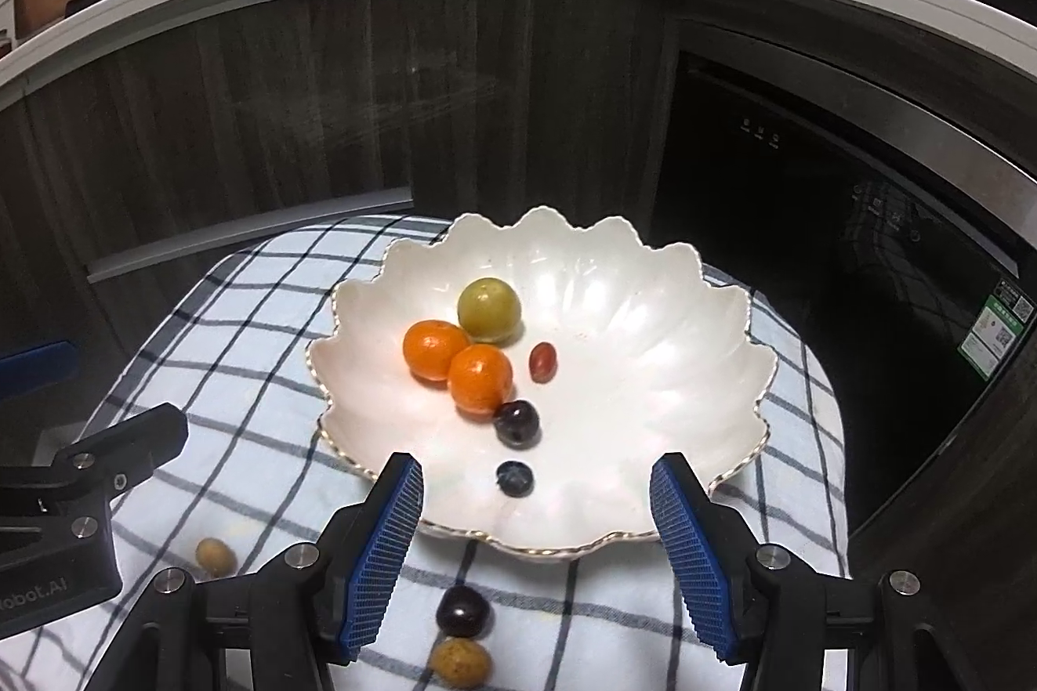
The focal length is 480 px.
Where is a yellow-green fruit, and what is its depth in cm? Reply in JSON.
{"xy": [488, 308], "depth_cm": 33.9}
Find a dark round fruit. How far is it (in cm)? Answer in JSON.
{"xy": [516, 424], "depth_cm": 28.5}
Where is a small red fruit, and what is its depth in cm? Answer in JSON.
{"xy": [543, 361], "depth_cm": 33.3}
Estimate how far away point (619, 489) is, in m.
0.269
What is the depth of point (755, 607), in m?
0.066
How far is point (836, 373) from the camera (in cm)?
49.0
